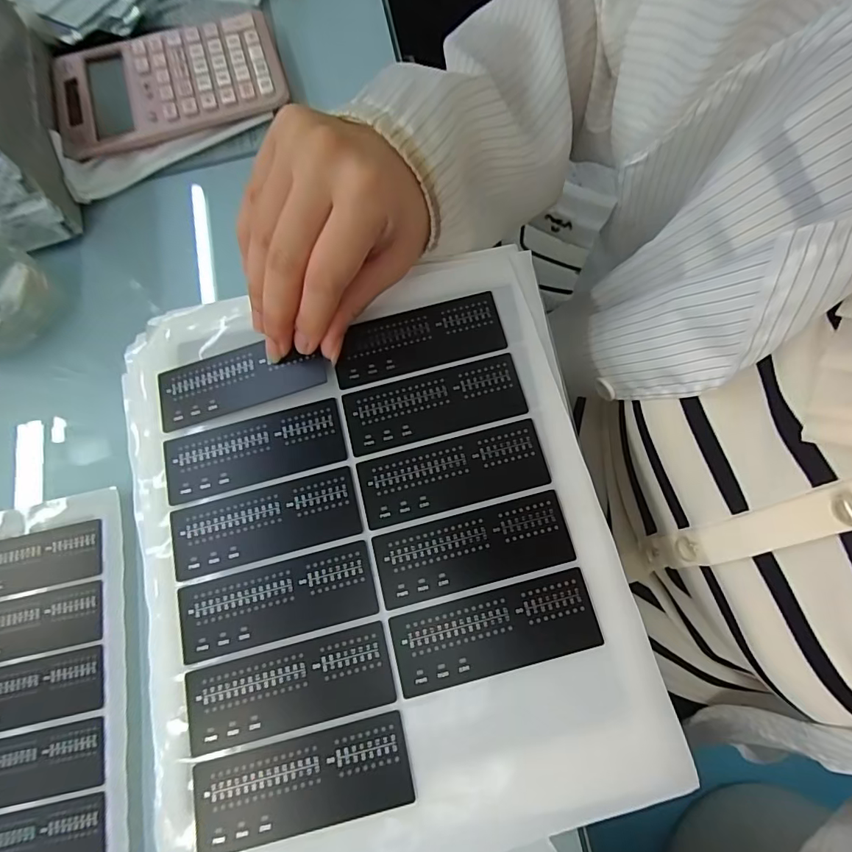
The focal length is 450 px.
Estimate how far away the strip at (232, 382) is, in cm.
24.4
